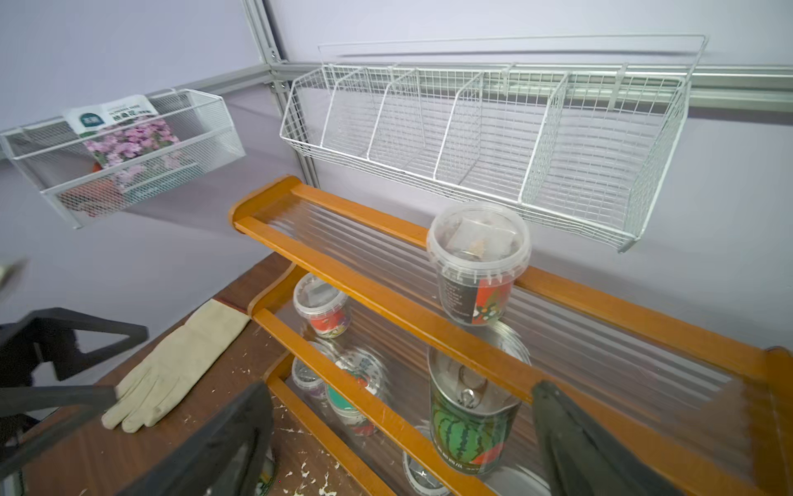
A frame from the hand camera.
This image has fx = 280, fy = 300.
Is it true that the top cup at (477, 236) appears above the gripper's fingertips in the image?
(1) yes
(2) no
(1)
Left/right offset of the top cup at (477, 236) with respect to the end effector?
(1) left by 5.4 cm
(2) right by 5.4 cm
(2)
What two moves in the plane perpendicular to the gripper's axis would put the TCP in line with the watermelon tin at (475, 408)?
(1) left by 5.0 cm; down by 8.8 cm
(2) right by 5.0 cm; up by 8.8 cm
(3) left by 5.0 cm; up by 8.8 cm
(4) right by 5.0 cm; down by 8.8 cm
(4)
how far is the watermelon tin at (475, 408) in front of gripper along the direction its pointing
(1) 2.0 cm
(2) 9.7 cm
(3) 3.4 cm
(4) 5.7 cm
(4)
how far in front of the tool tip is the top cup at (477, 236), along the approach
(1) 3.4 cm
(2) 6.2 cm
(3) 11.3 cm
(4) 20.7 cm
(3)
